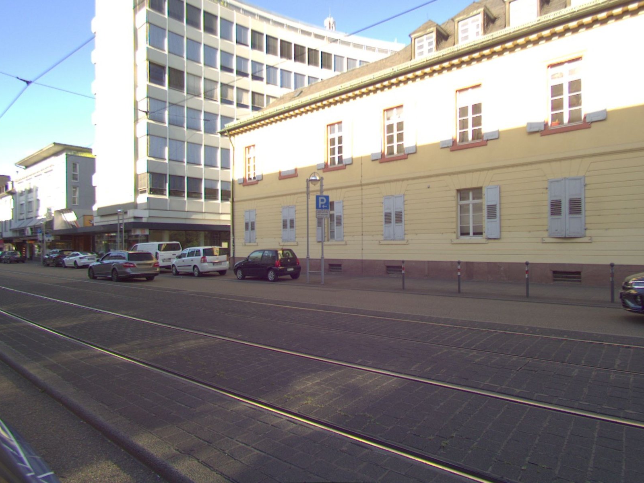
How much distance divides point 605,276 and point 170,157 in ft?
113

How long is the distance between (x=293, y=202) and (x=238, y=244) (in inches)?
221

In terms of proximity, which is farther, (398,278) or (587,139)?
(398,278)

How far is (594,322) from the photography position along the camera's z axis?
24.8 ft

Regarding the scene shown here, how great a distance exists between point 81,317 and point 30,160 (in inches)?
2525

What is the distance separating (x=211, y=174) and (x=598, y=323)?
3680 cm

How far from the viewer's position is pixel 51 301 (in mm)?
11534

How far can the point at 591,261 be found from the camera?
43.6 feet

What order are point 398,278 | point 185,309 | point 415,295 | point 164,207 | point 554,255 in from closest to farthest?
point 185,309 → point 415,295 → point 554,255 → point 398,278 → point 164,207

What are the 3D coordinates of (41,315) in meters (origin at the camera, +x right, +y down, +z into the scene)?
(-6.25, 1.60, 9.11)

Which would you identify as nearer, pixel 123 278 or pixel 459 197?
pixel 459 197

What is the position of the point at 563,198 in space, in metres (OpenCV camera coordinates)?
(8.39, -1.45, 13.74)

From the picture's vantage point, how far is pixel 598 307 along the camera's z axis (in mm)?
9487

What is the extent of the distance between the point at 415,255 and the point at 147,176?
27.2 meters

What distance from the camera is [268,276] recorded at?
58.7ft

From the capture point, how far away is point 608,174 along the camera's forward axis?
1297cm

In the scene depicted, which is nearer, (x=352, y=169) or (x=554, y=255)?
(x=554, y=255)

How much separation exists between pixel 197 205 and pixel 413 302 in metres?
31.5

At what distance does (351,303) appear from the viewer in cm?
1102

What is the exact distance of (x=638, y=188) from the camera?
1246cm

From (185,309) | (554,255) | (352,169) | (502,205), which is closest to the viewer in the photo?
(185,309)

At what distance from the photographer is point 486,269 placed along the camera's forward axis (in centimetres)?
1560

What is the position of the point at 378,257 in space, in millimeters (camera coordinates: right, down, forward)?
(2706, 724, 18953)
